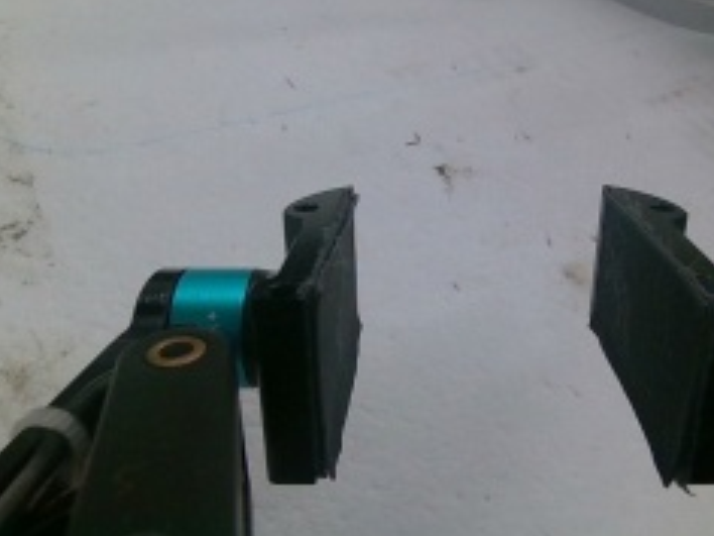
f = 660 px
Of the pair the spot at pixel (537, 28) and the spot at pixel (524, 225), the one farther out is the spot at pixel (537, 28).
In this image, the depth of the spot at pixel (691, 104) is roughly twenty-six centimetres.
Behind the spot at pixel (116, 516), at a greater camera distance, sits the spot at pixel (549, 101), by nineteen centimetres.
